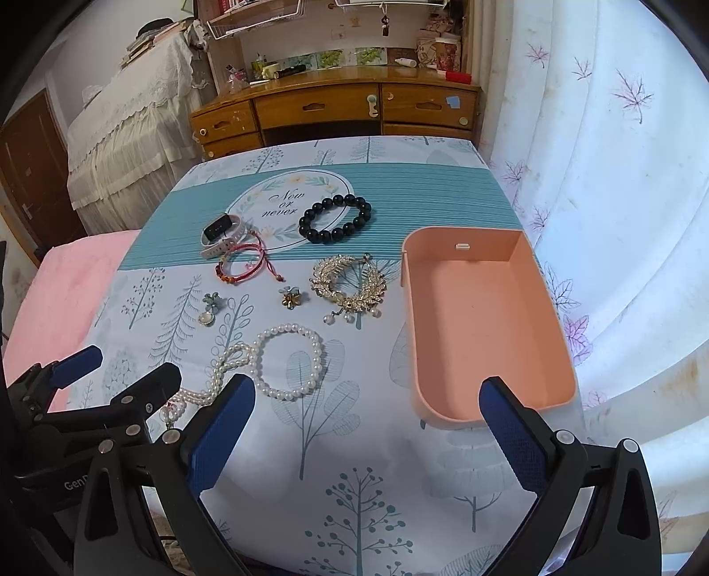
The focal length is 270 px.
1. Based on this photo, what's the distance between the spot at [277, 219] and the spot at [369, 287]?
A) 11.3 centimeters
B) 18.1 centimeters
B)
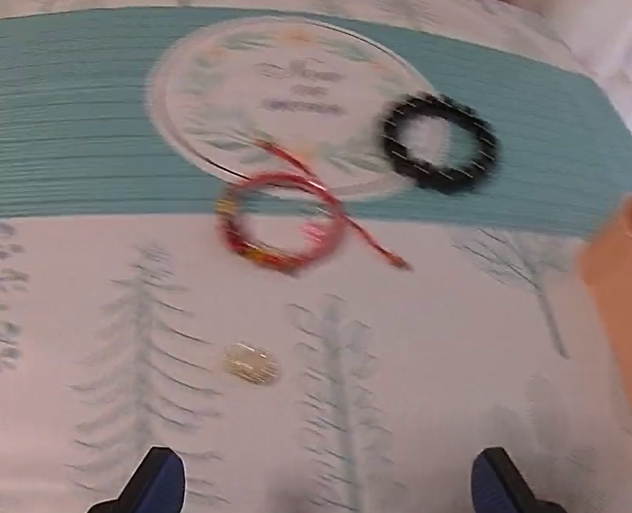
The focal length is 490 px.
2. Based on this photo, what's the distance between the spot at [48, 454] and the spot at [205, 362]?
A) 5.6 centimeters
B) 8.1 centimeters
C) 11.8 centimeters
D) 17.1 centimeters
B)
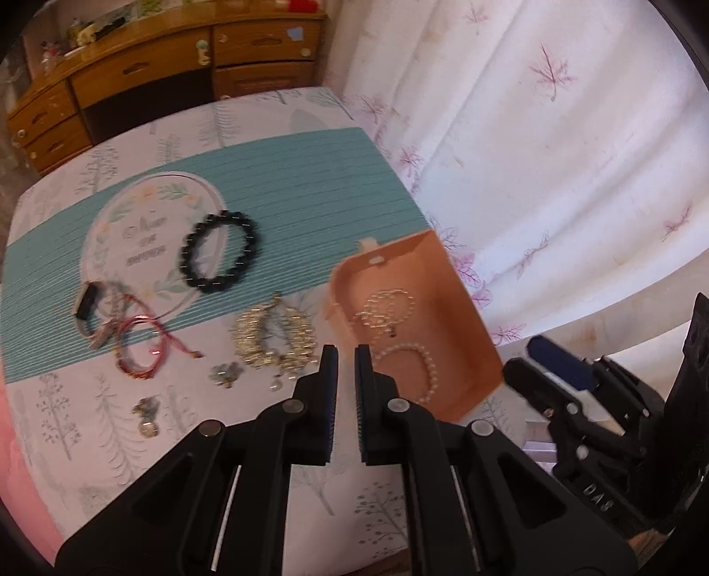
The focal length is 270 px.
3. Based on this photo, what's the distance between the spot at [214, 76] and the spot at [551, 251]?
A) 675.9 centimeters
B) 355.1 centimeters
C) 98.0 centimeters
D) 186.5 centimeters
C)
